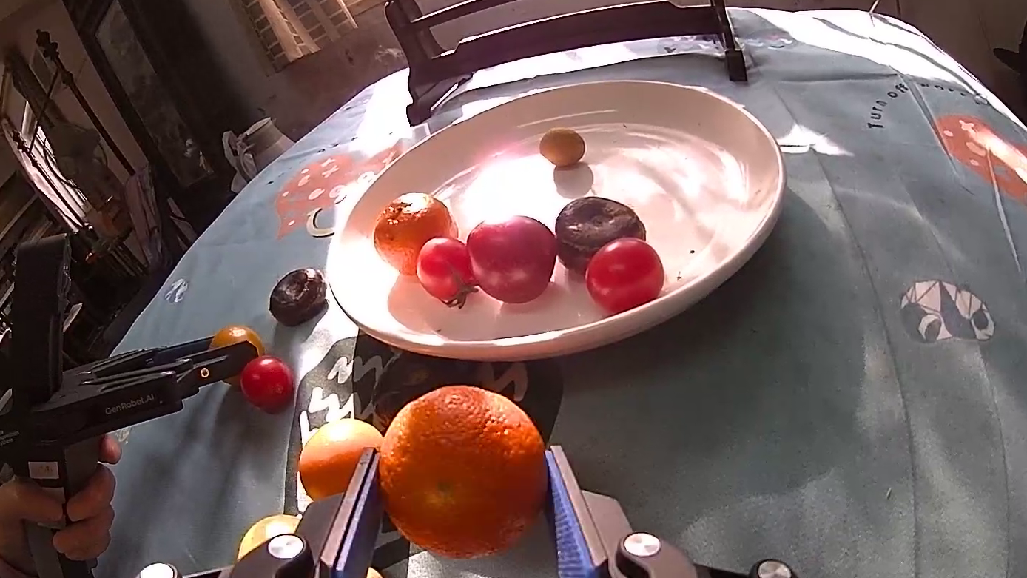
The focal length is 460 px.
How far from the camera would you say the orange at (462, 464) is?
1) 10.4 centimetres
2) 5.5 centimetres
1) 10.4 centimetres
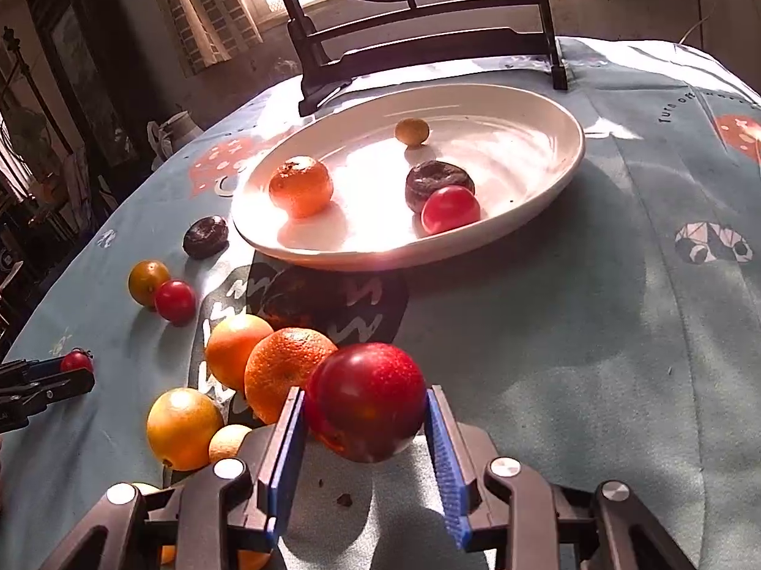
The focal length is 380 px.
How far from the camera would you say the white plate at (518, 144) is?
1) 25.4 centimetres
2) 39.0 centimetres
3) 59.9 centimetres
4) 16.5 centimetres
1) 25.4 centimetres
